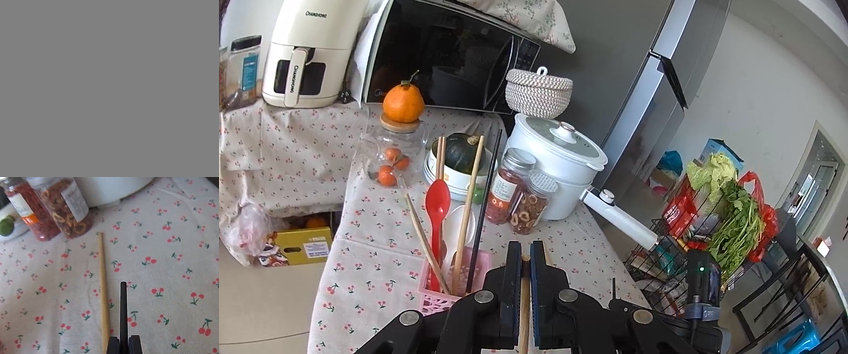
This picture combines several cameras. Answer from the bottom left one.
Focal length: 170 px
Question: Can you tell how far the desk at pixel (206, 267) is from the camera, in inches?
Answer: ~8.6 inches

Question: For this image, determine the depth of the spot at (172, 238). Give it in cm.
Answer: ~26.0 centimetres

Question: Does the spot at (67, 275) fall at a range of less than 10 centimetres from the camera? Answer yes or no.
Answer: no

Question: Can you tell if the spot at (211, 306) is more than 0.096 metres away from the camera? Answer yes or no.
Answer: yes

